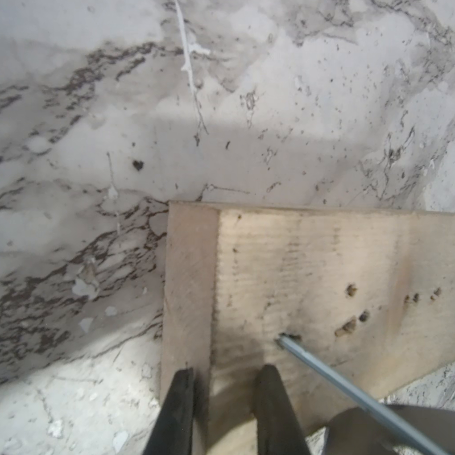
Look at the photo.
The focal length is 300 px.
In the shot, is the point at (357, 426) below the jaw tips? Yes.
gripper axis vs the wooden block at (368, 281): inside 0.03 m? no
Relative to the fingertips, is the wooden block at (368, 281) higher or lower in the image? Higher.
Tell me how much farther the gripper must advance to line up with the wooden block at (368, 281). About 21 mm.
